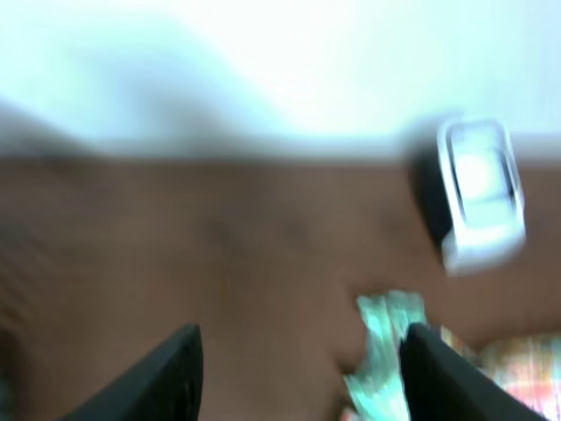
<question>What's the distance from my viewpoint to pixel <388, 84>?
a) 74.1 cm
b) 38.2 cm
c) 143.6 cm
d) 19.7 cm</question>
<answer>b</answer>
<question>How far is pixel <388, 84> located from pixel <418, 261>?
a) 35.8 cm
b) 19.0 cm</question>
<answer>b</answer>
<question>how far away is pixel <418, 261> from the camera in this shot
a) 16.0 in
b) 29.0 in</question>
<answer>a</answer>
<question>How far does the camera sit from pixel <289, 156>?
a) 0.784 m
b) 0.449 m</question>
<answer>b</answer>
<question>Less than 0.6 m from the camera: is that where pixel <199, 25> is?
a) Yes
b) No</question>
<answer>a</answer>
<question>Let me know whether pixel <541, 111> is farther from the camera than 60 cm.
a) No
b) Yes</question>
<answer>a</answer>
